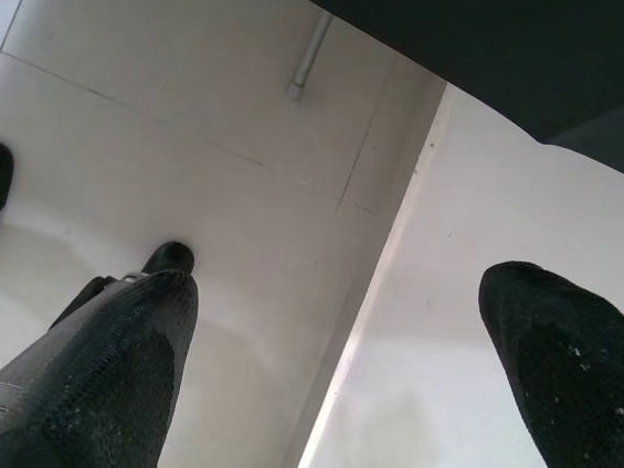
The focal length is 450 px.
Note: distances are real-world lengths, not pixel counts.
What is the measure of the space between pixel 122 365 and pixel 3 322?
2.202 feet

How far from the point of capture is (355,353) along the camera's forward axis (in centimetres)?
69.6

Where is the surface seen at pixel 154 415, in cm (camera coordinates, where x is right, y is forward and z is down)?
(-2.6, 7.3, 3.0)

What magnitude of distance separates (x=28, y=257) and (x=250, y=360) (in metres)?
0.355

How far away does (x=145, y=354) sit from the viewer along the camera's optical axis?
7.0 centimetres

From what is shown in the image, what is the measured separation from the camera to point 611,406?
63 mm

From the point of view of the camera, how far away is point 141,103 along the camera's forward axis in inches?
24.31

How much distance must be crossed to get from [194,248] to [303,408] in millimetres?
328

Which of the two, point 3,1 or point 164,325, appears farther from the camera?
point 3,1

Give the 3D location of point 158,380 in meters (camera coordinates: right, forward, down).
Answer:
(-0.025, 0.074, 0.024)

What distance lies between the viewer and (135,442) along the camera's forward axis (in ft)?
0.219

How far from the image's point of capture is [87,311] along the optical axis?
73 mm

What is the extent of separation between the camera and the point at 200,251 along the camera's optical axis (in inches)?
26.09

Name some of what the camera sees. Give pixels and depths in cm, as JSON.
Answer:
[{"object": "floor", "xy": [200, 110], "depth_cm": 64.0}]

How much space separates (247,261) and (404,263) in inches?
9.26

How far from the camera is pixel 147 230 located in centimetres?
63.6

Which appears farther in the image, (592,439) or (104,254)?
(104,254)
